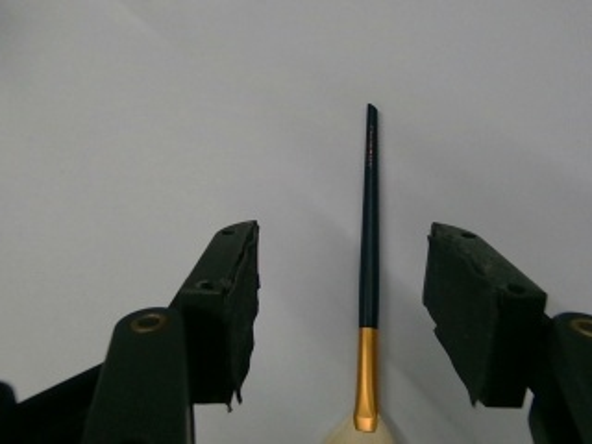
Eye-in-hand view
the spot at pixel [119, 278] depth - 0.193 metres
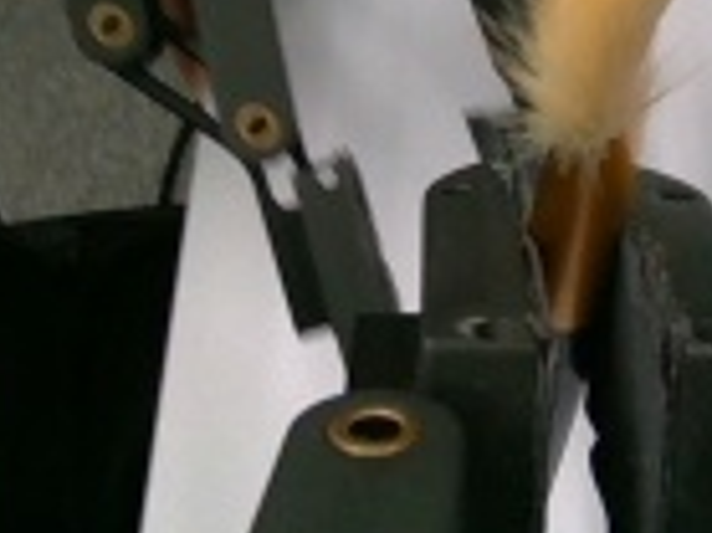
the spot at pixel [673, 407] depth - 0.074 metres
